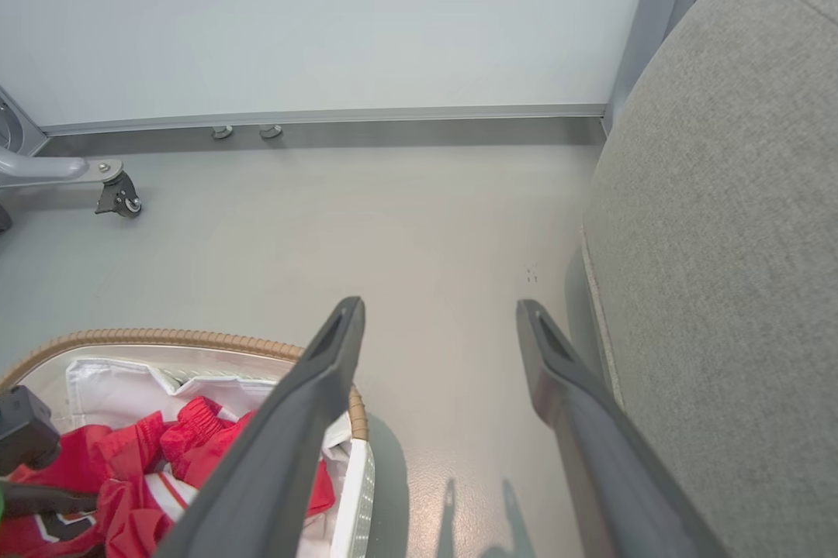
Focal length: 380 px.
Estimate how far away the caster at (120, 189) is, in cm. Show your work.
True size ~ 6.7 cm
Edges: (118, 213), (123, 171)
Apparent size = sqrt((123 - 118)**2 + (213 - 171)**2) = 42 px
Depth = focal length * true size / apparent size = 380 * 6.7 / 42 = 60.6 cm
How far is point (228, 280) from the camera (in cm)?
52.2
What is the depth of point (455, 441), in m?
0.385
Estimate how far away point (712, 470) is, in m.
0.167
